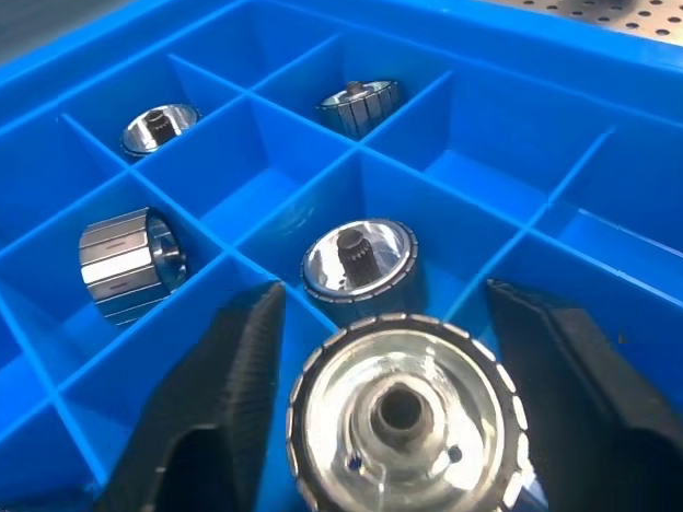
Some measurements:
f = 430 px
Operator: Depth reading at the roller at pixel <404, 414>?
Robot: 0.079 m
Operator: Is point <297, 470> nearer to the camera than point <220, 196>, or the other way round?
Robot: Point <297, 470>
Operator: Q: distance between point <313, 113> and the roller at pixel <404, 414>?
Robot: 0.147 m
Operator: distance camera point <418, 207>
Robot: 0.133 m
